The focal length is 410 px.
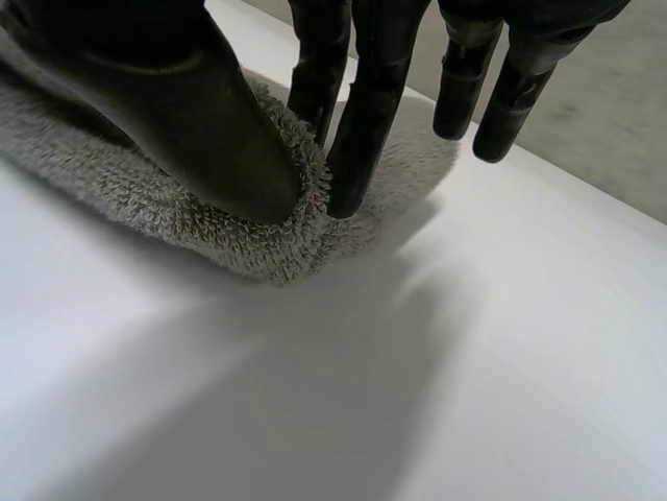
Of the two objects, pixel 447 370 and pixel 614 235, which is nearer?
pixel 447 370

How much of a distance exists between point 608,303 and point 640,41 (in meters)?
0.402

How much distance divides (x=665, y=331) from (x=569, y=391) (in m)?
0.148

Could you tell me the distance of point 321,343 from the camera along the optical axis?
0.799 ft

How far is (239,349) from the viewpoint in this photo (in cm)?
22.8

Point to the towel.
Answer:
(280, 246)

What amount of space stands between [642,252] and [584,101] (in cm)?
25.3

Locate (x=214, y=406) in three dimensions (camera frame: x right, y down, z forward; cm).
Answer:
(-5.7, 7.9, 20.2)

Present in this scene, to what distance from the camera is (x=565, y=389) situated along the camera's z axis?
27.0 cm

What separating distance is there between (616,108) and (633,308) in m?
0.349

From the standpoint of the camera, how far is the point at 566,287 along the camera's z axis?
34.5cm

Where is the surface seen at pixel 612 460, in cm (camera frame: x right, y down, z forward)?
(17.0, 12.8, 24.4)

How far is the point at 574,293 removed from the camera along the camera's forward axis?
343mm

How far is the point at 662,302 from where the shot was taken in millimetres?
376

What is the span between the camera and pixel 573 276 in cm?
36.2

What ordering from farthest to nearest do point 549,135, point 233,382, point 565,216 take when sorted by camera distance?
point 549,135, point 565,216, point 233,382

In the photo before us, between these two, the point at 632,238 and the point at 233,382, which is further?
the point at 632,238

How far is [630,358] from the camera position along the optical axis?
308 mm
